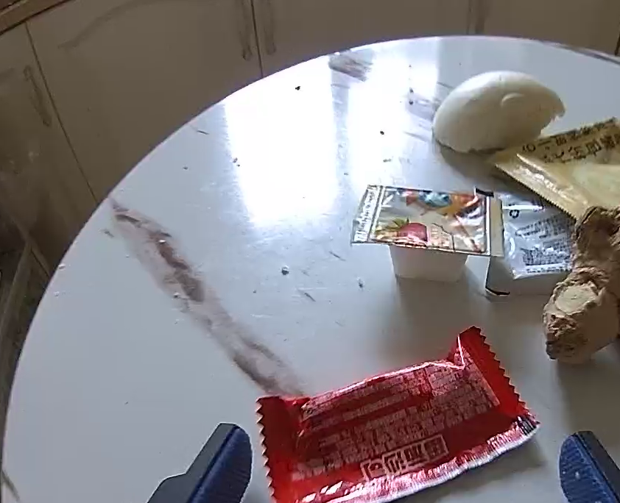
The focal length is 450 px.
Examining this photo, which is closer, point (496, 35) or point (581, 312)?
point (581, 312)

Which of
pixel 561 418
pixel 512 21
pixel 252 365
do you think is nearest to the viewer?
pixel 561 418

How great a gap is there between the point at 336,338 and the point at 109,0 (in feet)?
2.43

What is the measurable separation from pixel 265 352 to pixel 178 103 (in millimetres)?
739

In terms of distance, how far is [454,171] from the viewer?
0.686 feet

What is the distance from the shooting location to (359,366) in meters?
0.14

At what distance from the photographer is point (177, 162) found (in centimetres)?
24.4

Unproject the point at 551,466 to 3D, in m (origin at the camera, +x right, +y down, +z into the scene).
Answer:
(0.066, 0.060, 0.108)

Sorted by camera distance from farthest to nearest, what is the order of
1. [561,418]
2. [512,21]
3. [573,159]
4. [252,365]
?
1. [512,21]
2. [573,159]
3. [252,365]
4. [561,418]

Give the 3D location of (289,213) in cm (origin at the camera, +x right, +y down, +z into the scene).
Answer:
(-0.9, -1.6, 20.0)

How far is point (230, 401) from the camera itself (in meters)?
0.14

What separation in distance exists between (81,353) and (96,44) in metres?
0.70

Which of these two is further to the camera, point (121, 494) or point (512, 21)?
point (512, 21)

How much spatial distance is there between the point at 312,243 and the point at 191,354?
0.209 ft

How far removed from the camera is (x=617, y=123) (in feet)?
0.68

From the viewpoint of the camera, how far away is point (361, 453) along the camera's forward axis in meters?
0.12

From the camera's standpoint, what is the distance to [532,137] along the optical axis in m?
0.21

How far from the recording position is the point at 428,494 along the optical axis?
11.0 cm

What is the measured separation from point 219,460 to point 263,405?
0.098 feet

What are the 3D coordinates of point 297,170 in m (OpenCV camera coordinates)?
(-0.007, -0.039, 0.223)

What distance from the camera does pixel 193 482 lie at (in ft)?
0.29

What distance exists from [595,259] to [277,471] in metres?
0.12

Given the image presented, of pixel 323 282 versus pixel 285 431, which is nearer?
pixel 285 431
